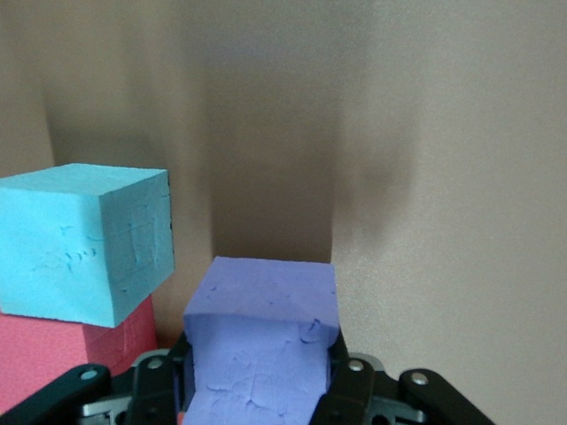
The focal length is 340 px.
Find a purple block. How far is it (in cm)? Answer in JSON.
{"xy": [260, 318], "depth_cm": 12.9}
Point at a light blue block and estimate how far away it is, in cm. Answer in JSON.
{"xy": [87, 241], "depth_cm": 13.9}
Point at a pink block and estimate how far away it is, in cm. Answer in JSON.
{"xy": [40, 349], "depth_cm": 15.9}
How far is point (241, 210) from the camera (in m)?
0.188
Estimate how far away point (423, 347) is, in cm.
19.7
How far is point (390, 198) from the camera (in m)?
0.176
